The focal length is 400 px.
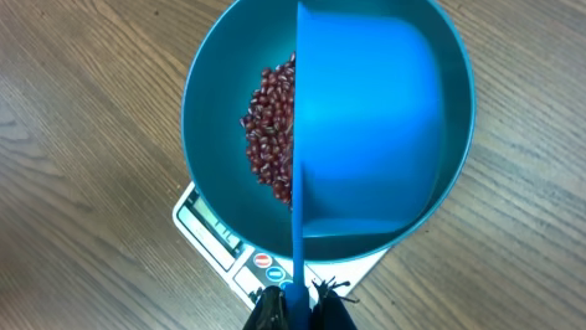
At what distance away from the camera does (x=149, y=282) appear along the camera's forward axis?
372 mm

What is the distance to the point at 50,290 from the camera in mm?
411

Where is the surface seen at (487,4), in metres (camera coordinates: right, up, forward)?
(0.144, 0.119, 0.287)

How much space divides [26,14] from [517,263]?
0.537m

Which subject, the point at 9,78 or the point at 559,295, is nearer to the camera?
the point at 559,295

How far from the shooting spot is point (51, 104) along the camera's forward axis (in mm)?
429

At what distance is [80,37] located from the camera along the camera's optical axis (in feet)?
1.386

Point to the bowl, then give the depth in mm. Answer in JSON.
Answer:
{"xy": [216, 88], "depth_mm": 267}

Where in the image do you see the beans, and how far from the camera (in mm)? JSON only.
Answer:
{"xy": [272, 127], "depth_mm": 281}

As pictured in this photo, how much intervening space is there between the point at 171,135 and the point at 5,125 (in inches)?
8.52

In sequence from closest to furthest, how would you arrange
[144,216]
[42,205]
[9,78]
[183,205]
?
[183,205] < [144,216] < [42,205] < [9,78]

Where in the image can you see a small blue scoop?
(371, 127)

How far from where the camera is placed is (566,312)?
25.7cm

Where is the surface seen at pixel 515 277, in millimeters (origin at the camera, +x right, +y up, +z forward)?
(154, -77, 269)

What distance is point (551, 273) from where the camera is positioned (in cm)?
26.1

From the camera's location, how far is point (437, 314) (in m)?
0.285

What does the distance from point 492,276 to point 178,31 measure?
0.336 m

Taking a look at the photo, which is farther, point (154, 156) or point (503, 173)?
point (154, 156)

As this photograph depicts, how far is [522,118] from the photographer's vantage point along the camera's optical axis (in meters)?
0.274

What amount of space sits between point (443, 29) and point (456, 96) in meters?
0.035
